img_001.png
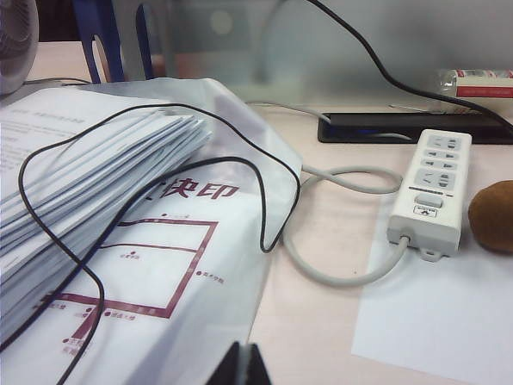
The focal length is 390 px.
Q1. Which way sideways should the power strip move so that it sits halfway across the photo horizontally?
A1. Left

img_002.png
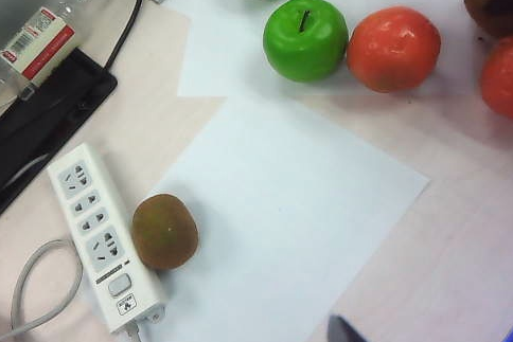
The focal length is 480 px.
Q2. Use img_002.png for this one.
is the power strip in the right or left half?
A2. Left

